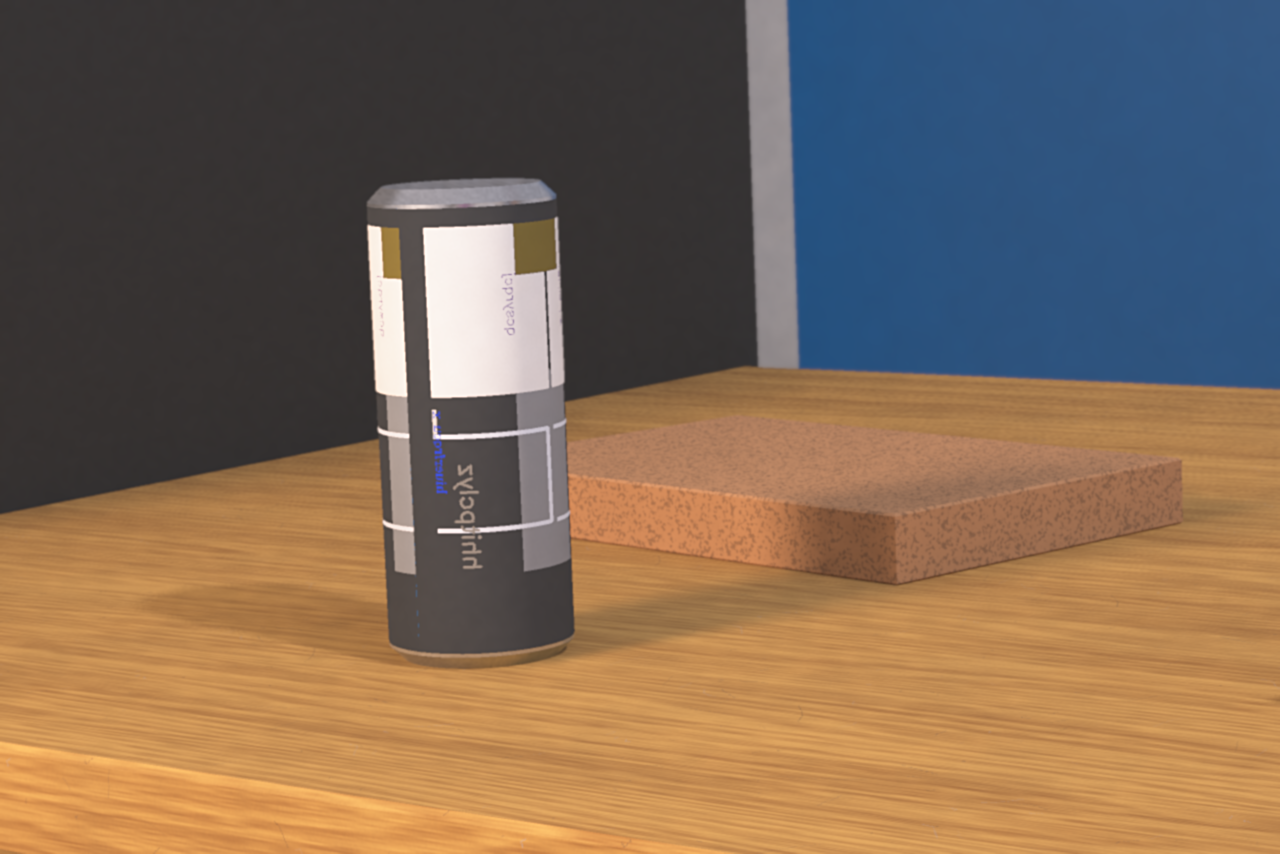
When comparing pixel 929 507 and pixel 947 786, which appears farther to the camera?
pixel 929 507

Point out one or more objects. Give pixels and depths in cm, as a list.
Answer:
- can [471, 421]: 89.3 cm

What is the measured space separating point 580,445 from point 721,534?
136mm

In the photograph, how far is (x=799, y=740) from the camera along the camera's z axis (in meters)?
0.80

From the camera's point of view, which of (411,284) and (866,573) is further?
(866,573)

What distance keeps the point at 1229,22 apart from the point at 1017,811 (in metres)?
1.70

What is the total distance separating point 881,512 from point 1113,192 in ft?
4.76

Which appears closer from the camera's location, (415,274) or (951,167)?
(415,274)

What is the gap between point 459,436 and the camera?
35.17 inches

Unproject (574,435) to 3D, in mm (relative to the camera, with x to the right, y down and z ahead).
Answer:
(-28, 4, 1385)

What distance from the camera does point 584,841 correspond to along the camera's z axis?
2.369ft

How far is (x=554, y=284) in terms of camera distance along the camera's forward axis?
906 millimetres

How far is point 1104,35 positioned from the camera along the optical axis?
2405mm

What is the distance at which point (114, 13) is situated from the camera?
126.1 cm

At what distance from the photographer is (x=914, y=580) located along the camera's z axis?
1011mm

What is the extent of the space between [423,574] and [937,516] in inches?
7.53

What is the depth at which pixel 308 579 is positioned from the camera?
1.06m

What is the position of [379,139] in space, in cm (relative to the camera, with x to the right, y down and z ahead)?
(-11.2, -12.3, 139.0)
